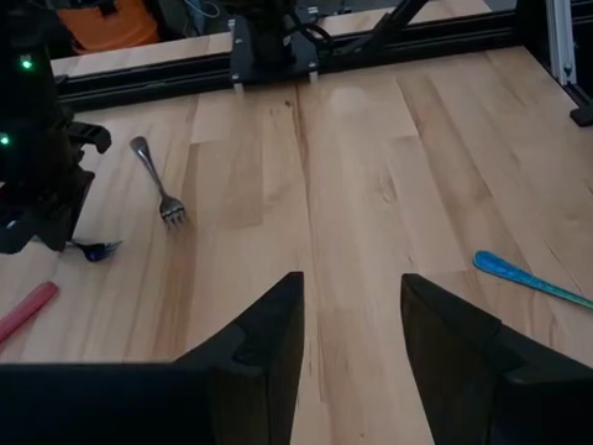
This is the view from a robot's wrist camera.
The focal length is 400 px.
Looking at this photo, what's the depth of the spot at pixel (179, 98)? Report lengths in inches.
Around 23.2 in.
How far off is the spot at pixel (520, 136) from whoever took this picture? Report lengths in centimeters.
Looks like 43.2 cm.
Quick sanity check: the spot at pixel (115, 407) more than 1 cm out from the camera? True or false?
true
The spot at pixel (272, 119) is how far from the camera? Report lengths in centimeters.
Roughly 52.3 cm.
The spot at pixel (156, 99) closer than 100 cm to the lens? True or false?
true
